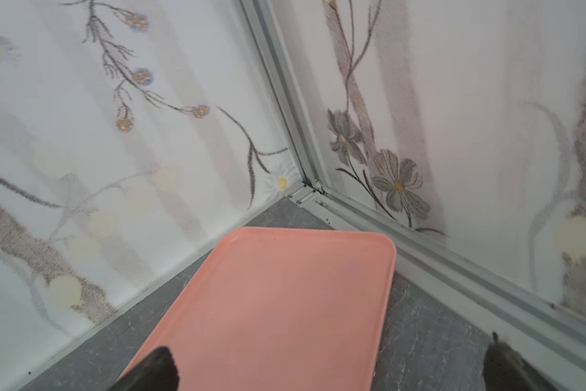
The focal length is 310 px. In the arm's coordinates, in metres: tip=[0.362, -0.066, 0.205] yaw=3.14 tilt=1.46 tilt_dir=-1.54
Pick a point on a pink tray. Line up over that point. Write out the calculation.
Pink tray: pixel (269, 330)
Where the gripper would land: below the picture
Offset right in the picture ≈ -0.130 m
Offset up in the picture ≈ 0.154 m
Picture right, in the arm's axes = (cos(yaw), sin(yaw)) = (cos(3.14), sin(3.14)) = (-1.000, 0.002)
Picture up, in the arm's axes = (-sin(yaw), cos(yaw)) = (-0.002, -1.000)
Move = offset right × picture right + offset up × picture up = -0.130 × (-1.000, 0.002) + 0.154 × (-0.002, -1.000) = (0.130, -0.154) m
Target = tip + move = (0.362, -0.066) + (0.130, -0.154) = (0.492, -0.220) m
Distance to move = √(0.130² + (-0.154)²) = 0.202 m
Lined up before the move (within 0.02 m)? 0.202 ≥ 0.02, so no
